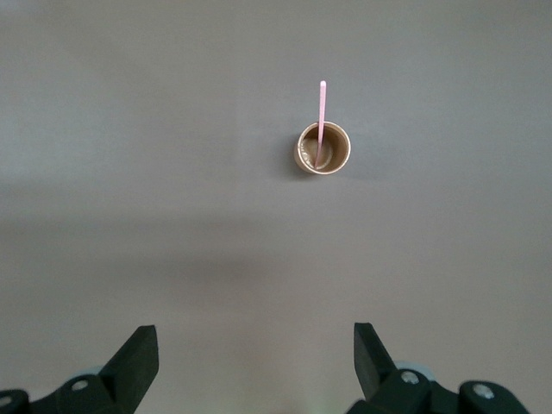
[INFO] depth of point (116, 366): 11.5 centimeters
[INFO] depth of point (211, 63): 61.4 centimeters
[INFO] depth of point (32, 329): 68.2 centimeters
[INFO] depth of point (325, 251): 65.7 centimeters
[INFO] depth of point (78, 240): 65.7 centimeters
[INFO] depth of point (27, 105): 62.5 centimeters
